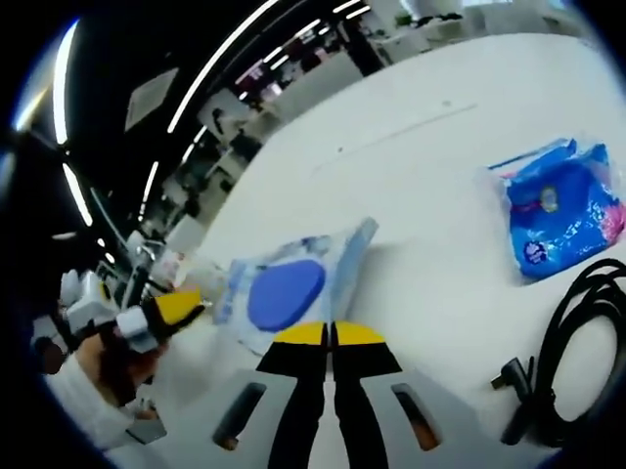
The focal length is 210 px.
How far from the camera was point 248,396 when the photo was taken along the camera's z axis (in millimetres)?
45

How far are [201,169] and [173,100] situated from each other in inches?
72.04

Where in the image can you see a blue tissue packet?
(560,207)

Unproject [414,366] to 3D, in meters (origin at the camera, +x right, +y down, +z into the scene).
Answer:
(0.054, 0.084, 0.096)

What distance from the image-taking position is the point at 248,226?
0.384 metres

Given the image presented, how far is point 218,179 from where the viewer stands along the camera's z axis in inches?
167.53

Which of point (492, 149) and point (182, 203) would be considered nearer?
point (492, 149)

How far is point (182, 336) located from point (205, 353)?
5.48 inches

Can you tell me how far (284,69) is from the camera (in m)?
2.591

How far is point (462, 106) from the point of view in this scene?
0.679ft

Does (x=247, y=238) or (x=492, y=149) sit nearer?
(x=492, y=149)

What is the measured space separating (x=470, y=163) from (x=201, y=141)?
16.055 ft

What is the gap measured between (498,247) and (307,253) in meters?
0.173

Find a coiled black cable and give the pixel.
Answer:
[562, 362]

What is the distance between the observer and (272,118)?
232.6 centimetres

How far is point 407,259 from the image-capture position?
0.485 feet

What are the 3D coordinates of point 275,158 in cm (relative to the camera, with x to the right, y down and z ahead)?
(-14.8, -21.0, 58.6)

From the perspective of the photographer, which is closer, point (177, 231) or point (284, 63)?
point (177, 231)

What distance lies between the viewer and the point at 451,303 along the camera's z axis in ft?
0.351
